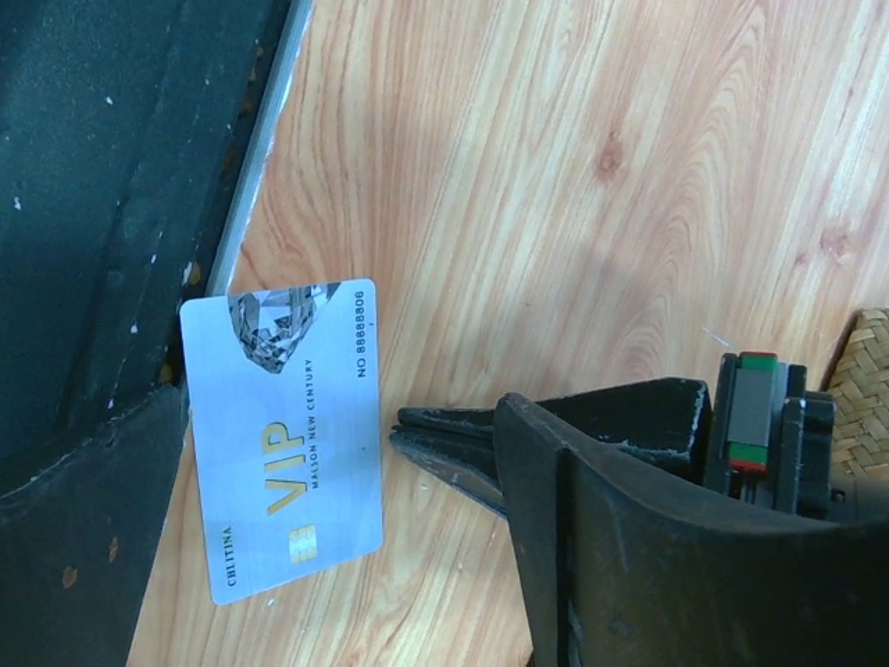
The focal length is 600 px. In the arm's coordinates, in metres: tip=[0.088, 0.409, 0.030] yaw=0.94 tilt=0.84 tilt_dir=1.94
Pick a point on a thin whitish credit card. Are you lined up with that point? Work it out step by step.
Thin whitish credit card: at (281, 343)
Spot straight below the gripper: (307, 385)
Gap right in the image ≈ -0.007 m
Gap up in the image ≈ 0.013 m
Image right, in the arm's axes = (cos(yaw), sin(yaw)) = (cos(0.94), sin(0.94)) = (0.590, 0.808)
Image up, in the arm's axes = (-sin(yaw), cos(yaw)) = (-0.808, 0.590)
Move = gap right * image right + gap up * image up = -0.007 * (0.590, 0.808) + 0.013 * (-0.808, 0.590) = (-0.015, 0.002) m
New position = tip + move = (0.088, 0.409) + (-0.015, 0.002) = (0.073, 0.411) m
Length of the move = sqrt((-0.015)^2 + 0.002^2) = 0.015 m
Lined up (within 0.02 m)? 0.015 < 0.02, so yes
